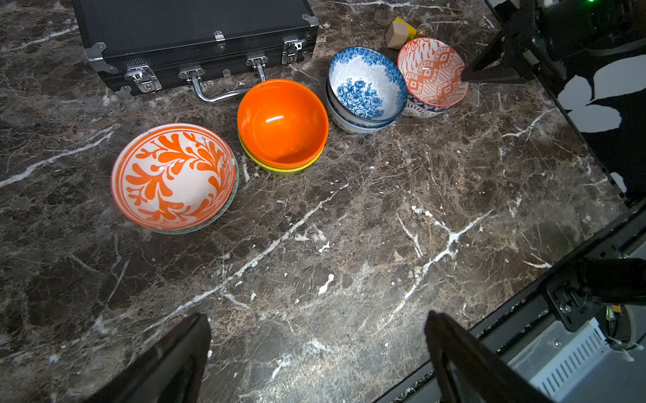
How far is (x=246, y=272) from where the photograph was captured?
0.924ft

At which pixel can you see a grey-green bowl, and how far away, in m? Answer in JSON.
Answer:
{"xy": [231, 197], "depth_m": 0.239}

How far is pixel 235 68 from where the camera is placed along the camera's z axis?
0.346 metres

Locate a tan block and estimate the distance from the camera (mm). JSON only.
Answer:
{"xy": [396, 33], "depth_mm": 421}

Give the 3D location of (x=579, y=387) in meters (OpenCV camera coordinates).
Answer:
(0.376, 0.258, 0.324)

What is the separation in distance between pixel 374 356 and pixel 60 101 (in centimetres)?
50.8

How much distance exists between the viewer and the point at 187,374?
0.079 meters

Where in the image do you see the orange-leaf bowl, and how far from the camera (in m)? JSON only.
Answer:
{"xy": [175, 175], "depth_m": 0.271}

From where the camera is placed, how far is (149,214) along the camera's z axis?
0.763 feet

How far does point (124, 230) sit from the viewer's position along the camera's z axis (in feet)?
0.879

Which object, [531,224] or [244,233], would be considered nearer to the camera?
[244,233]

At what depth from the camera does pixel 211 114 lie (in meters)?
0.332

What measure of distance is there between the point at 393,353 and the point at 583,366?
0.305 meters

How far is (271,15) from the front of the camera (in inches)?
12.80

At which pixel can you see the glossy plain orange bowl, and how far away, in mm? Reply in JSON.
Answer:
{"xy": [283, 122], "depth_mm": 313}

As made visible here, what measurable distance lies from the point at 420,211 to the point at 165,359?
355mm

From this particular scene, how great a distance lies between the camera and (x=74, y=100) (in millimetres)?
298

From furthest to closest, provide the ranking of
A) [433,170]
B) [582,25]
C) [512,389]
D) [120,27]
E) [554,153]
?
1. [554,153]
2. [433,170]
3. [120,27]
4. [582,25]
5. [512,389]

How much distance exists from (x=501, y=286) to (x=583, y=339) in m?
0.148

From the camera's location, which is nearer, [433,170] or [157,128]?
[157,128]

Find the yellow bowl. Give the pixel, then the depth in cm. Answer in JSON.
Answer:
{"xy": [279, 170], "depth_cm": 27.1}

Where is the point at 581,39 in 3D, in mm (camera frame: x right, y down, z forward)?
(282, -155, 240)
